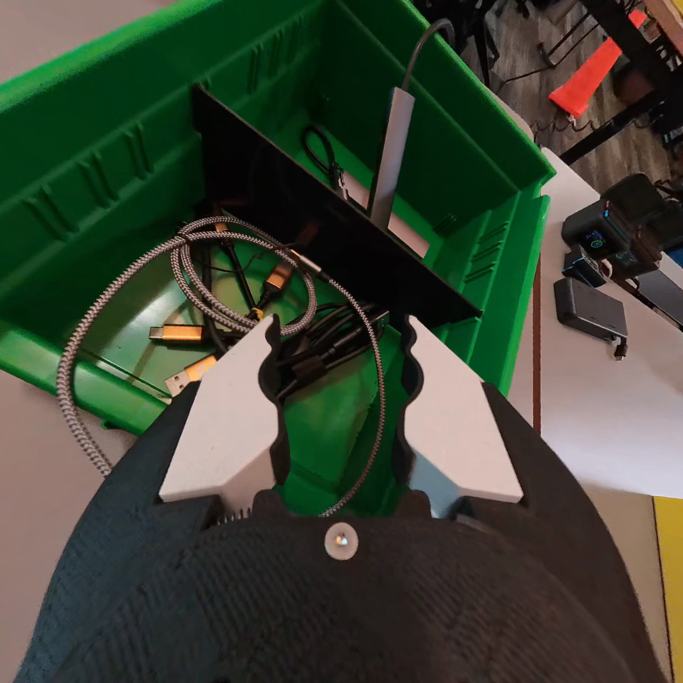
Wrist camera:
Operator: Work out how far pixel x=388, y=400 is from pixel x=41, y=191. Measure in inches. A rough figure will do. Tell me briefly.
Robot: Around 8 inches.
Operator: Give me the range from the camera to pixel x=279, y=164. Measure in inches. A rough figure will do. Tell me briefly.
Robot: 6 inches, roughly.
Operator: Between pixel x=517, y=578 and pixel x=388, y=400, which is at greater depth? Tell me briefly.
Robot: Farther: pixel x=388, y=400
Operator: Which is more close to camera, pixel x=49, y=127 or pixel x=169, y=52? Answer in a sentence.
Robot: That would be pixel x=49, y=127.
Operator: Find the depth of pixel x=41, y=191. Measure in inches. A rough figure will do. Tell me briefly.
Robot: Roughly 4 inches from the viewpoint.
